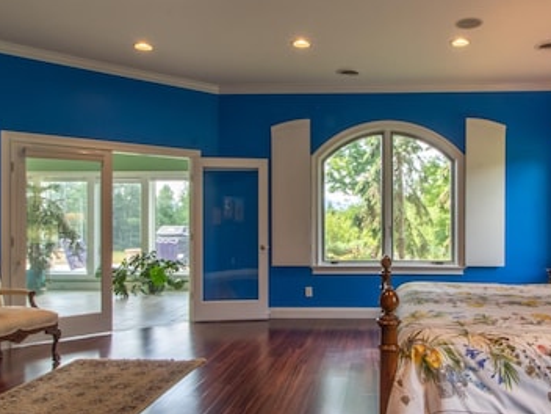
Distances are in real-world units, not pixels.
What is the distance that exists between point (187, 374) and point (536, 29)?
12.8 ft

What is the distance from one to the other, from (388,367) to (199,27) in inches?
130

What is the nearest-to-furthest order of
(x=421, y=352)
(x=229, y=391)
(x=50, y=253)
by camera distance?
(x=421, y=352) → (x=229, y=391) → (x=50, y=253)

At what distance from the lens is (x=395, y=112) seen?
624 centimetres

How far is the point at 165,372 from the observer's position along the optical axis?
4.21 meters

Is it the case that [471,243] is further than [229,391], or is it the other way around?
[471,243]

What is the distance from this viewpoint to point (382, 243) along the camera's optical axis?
6.32 m

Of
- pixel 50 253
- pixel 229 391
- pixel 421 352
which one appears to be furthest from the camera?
pixel 50 253

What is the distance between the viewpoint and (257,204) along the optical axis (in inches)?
253

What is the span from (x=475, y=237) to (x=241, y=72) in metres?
3.16

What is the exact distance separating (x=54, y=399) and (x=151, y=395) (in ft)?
2.04

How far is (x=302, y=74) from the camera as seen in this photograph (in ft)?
19.5

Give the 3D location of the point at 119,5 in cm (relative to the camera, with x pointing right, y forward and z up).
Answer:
(-112, 411, 146)

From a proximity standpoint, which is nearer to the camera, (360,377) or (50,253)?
(360,377)

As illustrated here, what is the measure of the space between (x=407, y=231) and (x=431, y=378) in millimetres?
4276

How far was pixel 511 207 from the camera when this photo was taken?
5.98 m

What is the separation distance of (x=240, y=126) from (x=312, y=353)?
9.77 feet

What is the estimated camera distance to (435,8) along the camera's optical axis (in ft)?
12.9

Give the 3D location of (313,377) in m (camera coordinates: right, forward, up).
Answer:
(0.29, 3.98, -1.27)

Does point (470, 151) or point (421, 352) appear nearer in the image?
point (421, 352)

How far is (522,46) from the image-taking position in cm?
473

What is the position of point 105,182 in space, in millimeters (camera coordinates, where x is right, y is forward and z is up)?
(-1703, 5676, 238)

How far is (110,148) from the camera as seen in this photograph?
573 cm
